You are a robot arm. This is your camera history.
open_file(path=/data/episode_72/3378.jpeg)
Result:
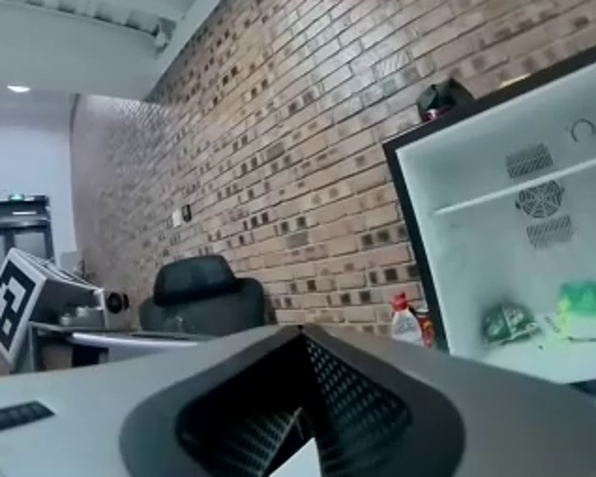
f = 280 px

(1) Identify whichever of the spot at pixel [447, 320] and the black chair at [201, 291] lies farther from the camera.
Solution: the black chair at [201, 291]
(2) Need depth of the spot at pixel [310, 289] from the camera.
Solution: ~105.5 centimetres
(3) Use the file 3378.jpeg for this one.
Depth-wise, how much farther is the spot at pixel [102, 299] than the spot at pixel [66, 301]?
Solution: ~2.6 centimetres
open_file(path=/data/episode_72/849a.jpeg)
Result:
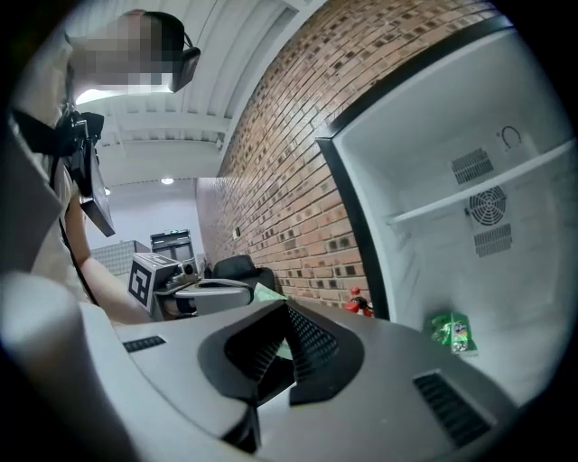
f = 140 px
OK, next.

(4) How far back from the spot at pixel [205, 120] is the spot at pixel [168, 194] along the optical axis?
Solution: ~339.6 centimetres
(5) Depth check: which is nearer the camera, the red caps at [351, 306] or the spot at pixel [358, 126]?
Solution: the spot at pixel [358, 126]
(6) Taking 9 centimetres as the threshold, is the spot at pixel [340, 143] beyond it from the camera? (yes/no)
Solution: yes
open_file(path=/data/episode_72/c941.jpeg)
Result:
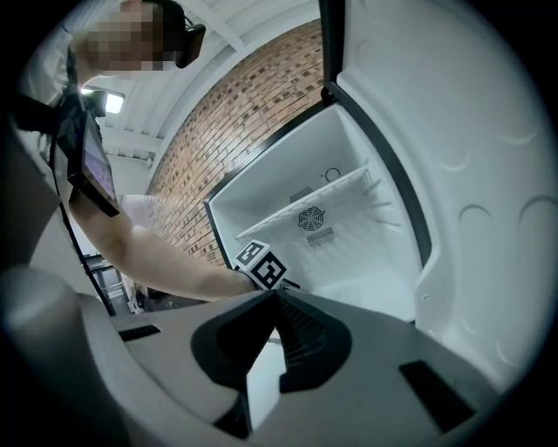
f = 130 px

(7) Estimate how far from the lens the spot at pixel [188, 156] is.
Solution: ~90.8 centimetres
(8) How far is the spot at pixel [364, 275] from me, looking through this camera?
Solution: ~33.2 centimetres
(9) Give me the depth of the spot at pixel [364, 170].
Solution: ~20.5 centimetres
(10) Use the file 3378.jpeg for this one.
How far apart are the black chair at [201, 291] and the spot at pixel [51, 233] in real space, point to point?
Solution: ~560.0 centimetres
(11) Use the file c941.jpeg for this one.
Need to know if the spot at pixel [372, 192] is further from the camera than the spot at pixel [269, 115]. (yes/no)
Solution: no
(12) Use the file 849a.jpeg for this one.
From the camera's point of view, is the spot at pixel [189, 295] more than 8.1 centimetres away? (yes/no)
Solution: yes
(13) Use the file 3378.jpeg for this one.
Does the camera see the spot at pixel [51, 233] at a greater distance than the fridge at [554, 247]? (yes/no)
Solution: yes
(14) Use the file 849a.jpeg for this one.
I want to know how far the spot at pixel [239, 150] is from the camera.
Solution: ~115.2 centimetres
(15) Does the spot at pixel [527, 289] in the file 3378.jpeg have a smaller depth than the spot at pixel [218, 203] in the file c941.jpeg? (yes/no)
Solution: no
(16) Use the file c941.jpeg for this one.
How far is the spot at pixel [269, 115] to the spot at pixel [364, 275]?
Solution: ~82.2 centimetres
